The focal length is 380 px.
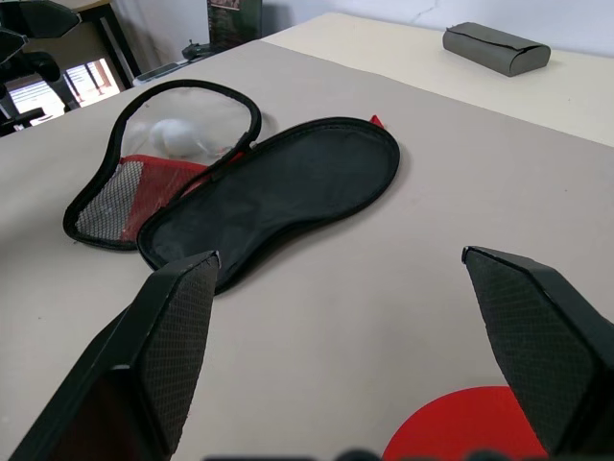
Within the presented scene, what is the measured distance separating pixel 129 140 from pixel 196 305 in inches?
16.58

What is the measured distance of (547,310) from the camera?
0.068 meters

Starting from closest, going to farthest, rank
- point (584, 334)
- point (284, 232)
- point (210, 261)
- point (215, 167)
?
1. point (584, 334)
2. point (210, 261)
3. point (284, 232)
4. point (215, 167)

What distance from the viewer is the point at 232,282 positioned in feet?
0.943

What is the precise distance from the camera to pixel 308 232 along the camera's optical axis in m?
0.315

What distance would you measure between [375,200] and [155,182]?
228mm

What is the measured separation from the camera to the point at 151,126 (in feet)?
1.521

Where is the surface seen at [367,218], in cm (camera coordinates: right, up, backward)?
(5.5, 1.0, -31.5)

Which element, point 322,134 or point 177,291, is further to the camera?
point 322,134

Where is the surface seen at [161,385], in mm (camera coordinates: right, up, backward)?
(-24, -27, -64)

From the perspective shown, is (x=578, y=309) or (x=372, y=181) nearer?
(x=578, y=309)

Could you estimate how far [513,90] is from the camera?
451mm

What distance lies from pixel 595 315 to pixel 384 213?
0.253 meters

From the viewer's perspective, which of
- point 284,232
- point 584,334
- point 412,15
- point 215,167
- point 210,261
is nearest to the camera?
point 584,334

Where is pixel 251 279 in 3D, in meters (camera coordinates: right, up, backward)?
(-0.038, -0.037, -0.287)

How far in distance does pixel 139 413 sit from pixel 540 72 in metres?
0.577

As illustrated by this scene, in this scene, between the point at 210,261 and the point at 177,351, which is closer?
the point at 177,351

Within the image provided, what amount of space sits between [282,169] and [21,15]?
0.829 ft

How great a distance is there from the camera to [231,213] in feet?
1.128

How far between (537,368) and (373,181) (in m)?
0.277

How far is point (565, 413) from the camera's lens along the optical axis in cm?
6.5

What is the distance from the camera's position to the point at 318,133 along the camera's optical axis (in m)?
0.424

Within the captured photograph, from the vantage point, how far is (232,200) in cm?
36.0
